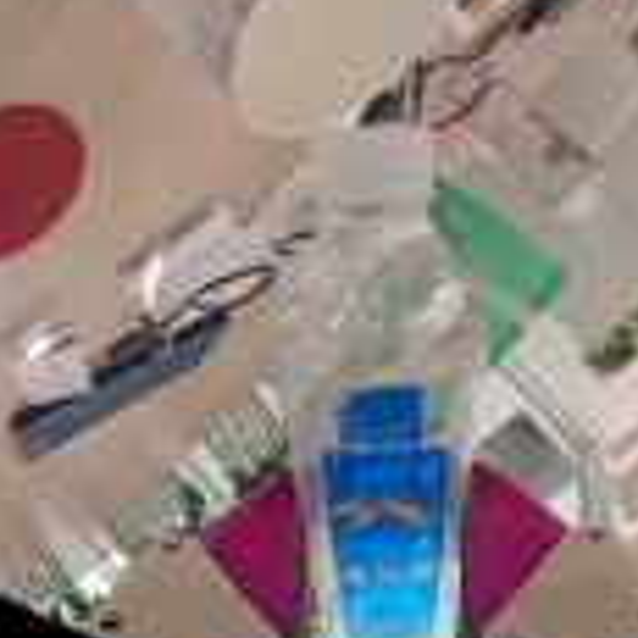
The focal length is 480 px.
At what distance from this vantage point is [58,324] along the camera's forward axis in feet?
1.00

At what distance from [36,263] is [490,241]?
0.49 meters

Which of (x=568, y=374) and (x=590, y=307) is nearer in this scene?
(x=590, y=307)

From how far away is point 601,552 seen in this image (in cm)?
8.5

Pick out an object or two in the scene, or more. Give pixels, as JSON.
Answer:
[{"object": "water bottle", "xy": [374, 407]}]

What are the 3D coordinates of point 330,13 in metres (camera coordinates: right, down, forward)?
(0.001, -0.108, 0.148)

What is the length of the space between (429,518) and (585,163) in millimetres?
491

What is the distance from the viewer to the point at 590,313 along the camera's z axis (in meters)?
2.51

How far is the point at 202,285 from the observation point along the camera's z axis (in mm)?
408

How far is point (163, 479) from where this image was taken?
1.15 meters

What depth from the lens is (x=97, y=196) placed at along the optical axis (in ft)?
0.81

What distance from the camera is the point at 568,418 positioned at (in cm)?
626.6

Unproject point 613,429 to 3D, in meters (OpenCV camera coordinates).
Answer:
(4.192, 1.728, 5.998)

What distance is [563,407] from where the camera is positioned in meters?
6.29

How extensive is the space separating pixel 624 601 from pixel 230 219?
33.8 centimetres

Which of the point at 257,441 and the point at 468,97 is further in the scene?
the point at 257,441

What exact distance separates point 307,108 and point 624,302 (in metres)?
2.86

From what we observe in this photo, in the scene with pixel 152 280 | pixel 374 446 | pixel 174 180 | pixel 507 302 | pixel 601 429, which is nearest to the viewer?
pixel 374 446
